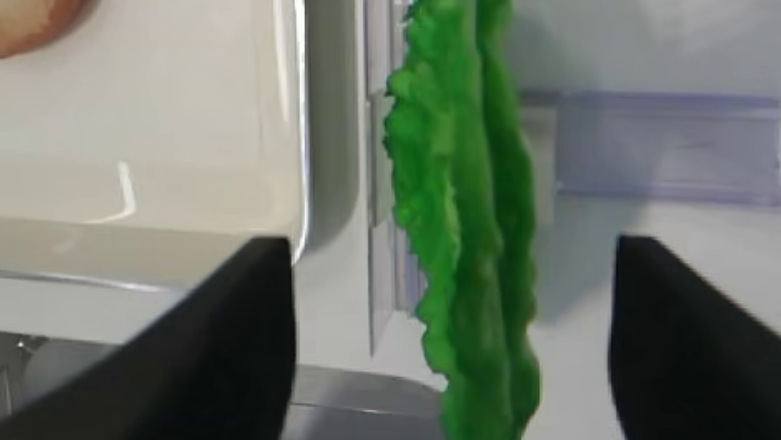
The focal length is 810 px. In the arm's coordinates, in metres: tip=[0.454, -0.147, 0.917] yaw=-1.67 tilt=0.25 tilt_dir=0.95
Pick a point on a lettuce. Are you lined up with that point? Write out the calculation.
Lettuce: pixel (467, 232)
Spot straight below the gripper: (506, 175)
Offset right in the picture ≈ -0.006 m
Offset up in the picture ≈ -0.008 m
Picture right, in the arm's axes = (cos(yaw), sin(yaw)) = (cos(-1.67), sin(-1.67)) = (-0.099, -0.995)
Picture up, in the arm's axes = (-sin(yaw), cos(yaw)) = (0.995, -0.099)
Move = offset right × picture right + offset up × picture up = -0.006 × (-0.099, -0.995) + (-0.008) × (0.995, -0.099) = (-0.007, 0.007) m
New position = tip + move = (0.454, -0.147) + (-0.007, 0.007) = (0.447, -0.140) m
Length of the move = √((-0.007)² + 0.007²) = 0.010 m
Lined up (within 0.02 m)? 0.010 < 0.02, so yes
